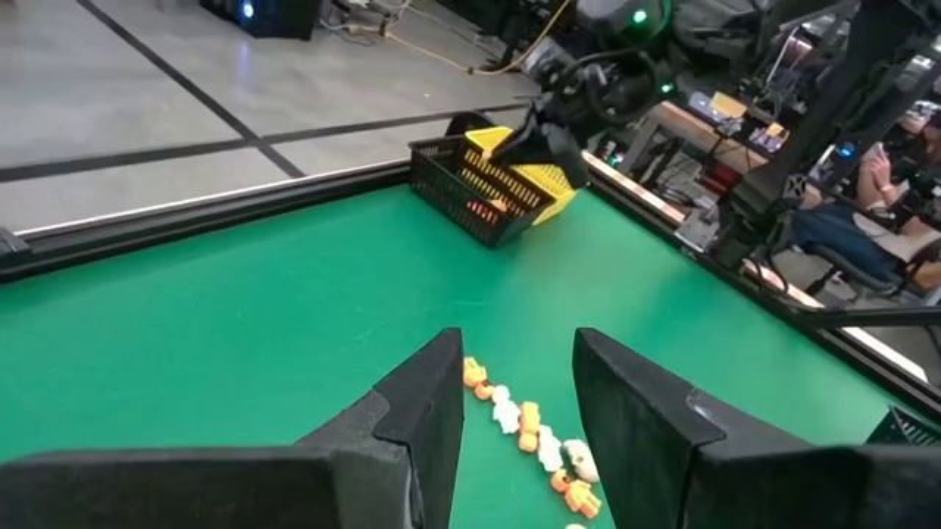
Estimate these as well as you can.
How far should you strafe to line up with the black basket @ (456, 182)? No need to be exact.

left: 3 cm

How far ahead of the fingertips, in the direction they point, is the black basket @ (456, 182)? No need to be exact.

about 42 cm

